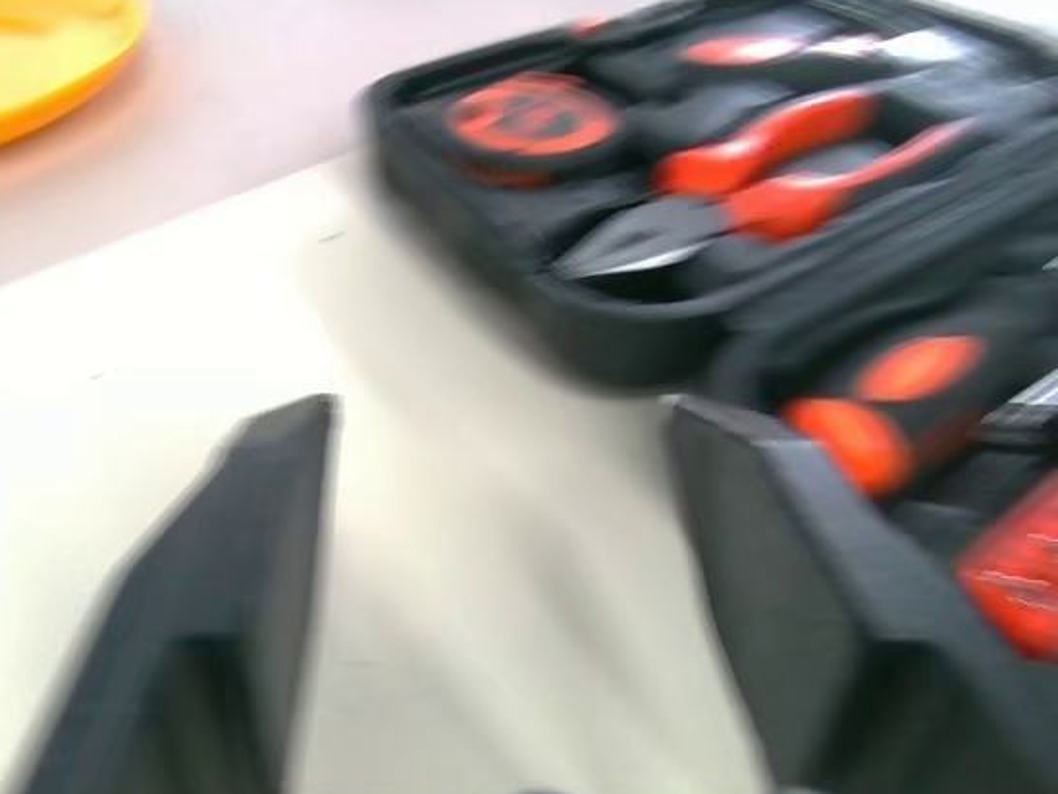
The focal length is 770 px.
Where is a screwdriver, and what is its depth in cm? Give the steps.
Pixel: (897, 407)
Endpoints: (906, 326), (976, 427)
Apparent size = √((976 − 906)² + (427 − 326)²) = 123 px
Physical size ≈ 2.7 cm
Distance = focal length × physical size ÷ apparent size = 770 × 2.7 ÷ 123 = 16.9 cm
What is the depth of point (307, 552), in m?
0.085
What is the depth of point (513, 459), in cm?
17.0
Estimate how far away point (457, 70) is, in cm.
25.4
